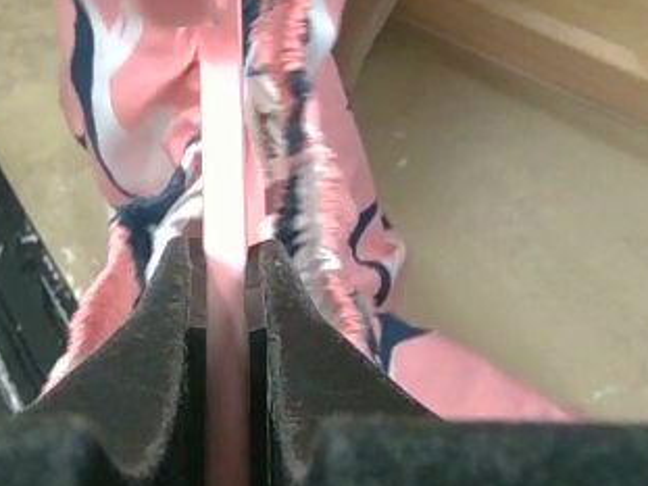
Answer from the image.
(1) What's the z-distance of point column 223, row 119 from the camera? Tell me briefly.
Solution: Point column 223, row 119 sits about 6 inches away.
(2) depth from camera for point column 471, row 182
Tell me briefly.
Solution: It's roughly 24 inches from the lens.
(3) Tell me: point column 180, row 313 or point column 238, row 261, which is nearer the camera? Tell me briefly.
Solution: I'd say point column 180, row 313.
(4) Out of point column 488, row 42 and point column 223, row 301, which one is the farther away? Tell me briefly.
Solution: It's point column 488, row 42.
